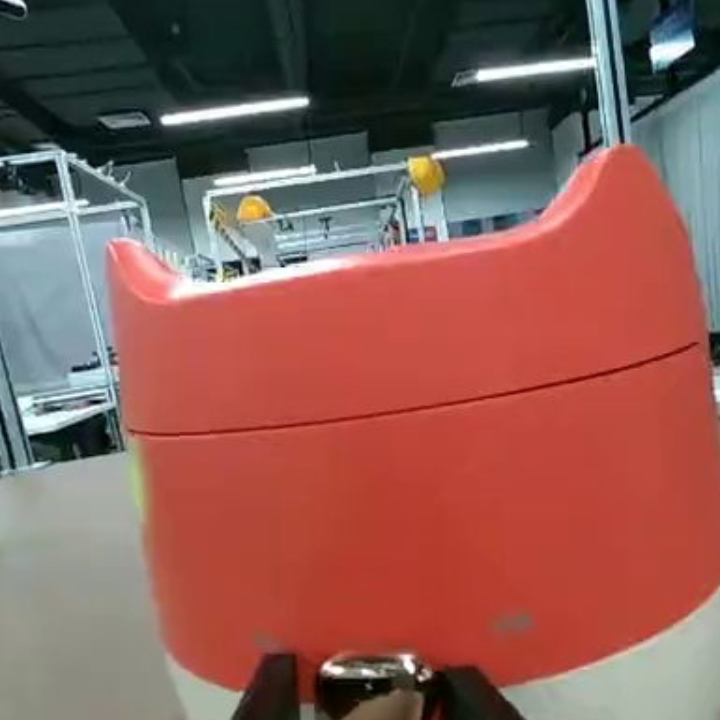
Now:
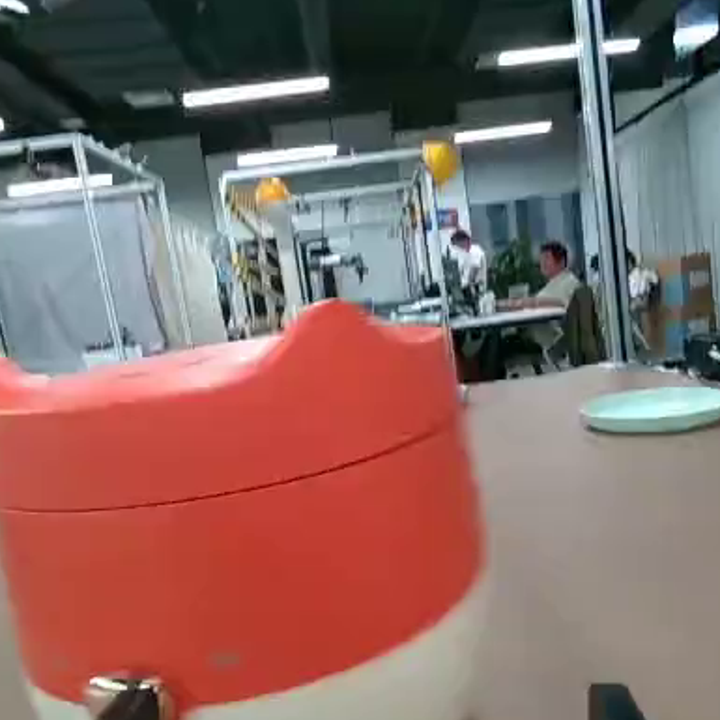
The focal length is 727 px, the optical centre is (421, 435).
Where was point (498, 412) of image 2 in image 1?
hidden
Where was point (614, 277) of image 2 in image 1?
hidden
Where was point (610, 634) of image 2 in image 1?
out of view
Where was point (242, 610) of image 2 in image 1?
[533, 555]
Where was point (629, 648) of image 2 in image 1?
out of view
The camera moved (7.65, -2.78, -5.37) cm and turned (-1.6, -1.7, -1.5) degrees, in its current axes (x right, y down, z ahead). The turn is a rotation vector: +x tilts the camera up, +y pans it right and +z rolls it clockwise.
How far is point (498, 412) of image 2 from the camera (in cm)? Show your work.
Match in image 1: hidden, so can't triangulate
Depth by eye: about 111.9 cm
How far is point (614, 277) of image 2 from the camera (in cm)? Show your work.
Match in image 1: hidden, so can't triangulate
Depth by eye: about 137.6 cm
